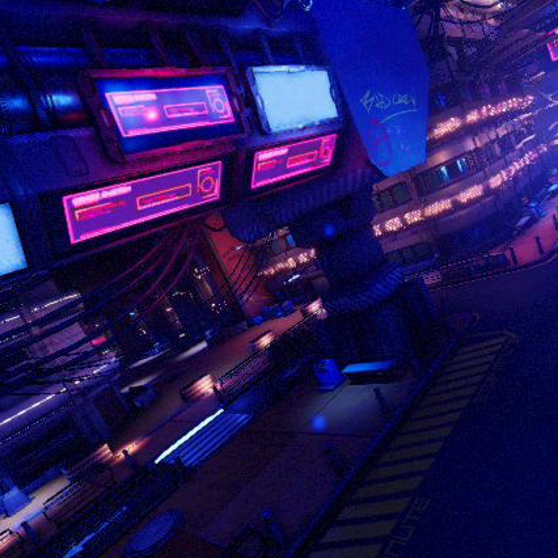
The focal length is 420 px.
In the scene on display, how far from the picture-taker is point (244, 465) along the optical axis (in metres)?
15.3

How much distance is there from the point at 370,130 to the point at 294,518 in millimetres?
12381

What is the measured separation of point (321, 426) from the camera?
606 inches

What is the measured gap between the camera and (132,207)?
943 cm

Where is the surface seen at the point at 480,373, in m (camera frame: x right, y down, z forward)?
(7.19, 3.39, 13.98)

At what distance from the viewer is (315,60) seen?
550 inches

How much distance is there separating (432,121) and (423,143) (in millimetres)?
13256

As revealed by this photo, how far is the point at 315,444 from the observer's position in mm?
14305

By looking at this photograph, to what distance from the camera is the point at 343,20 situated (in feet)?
48.6

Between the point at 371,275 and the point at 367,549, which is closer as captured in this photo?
the point at 367,549

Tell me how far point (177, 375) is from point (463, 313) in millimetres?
24584

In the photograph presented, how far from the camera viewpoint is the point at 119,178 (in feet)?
29.1

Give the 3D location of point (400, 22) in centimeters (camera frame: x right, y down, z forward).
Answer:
(507, -1042, 1765)

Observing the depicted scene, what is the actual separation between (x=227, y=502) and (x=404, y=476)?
19.8 ft

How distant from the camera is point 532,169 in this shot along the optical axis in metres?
37.2

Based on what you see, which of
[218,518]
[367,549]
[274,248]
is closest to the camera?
[367,549]

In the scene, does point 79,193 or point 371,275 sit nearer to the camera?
point 79,193

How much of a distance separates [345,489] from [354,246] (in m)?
9.79

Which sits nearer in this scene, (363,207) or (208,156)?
(208,156)

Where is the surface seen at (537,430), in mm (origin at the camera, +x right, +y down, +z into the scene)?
(6775, 3957, 9983)

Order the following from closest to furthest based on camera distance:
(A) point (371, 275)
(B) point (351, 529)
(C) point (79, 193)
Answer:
1. (C) point (79, 193)
2. (B) point (351, 529)
3. (A) point (371, 275)

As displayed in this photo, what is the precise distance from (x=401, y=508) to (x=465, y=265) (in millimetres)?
19354

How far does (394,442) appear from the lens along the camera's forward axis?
12508mm
